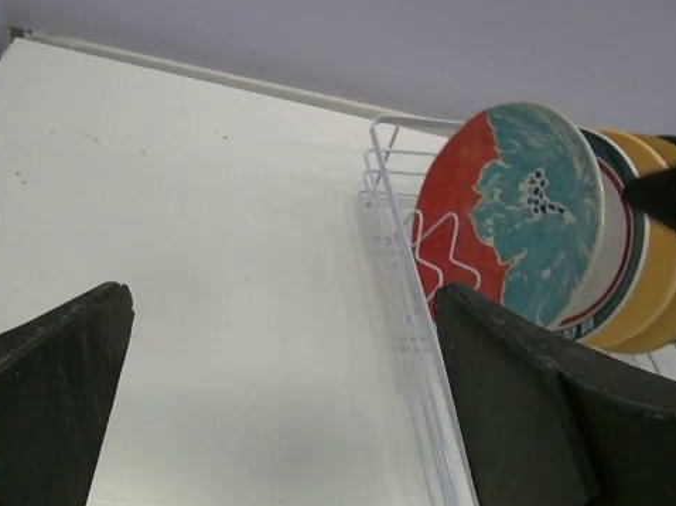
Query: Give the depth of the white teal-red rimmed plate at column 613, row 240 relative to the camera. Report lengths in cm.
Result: I'd say 42.5cm.
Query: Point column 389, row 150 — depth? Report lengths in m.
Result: Its depth is about 0.651m.
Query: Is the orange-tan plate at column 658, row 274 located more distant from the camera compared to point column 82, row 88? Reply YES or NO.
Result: NO
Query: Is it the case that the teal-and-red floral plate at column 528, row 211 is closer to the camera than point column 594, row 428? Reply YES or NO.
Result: NO
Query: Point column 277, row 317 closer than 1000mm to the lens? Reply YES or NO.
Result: YES
